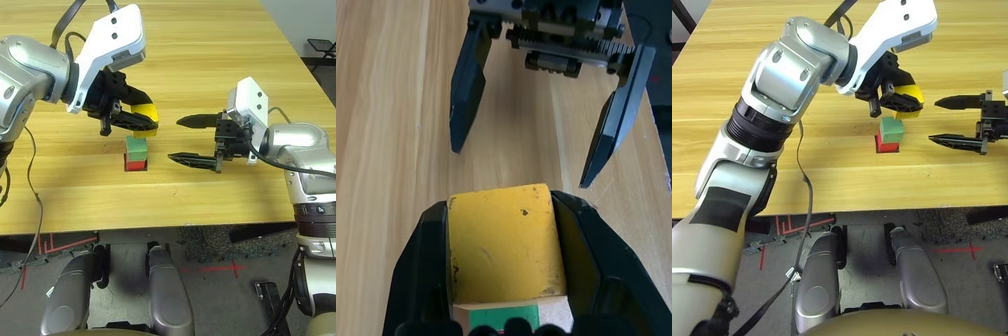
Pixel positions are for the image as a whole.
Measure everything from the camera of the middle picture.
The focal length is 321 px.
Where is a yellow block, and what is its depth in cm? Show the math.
Pixel: (506, 242)
Edge pixels: (496, 189), (510, 301)
Span in the image = sqrt((510 - 496)^2 + (301 - 189)^2) = 113 px
Real span ≈ 3.8 cm
Distance from the camera = focal length * real span / span in the image = 321 * 3.8 / 113 = 10.8 cm
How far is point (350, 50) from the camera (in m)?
0.394
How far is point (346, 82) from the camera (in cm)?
37.5
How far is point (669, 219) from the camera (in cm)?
26.0
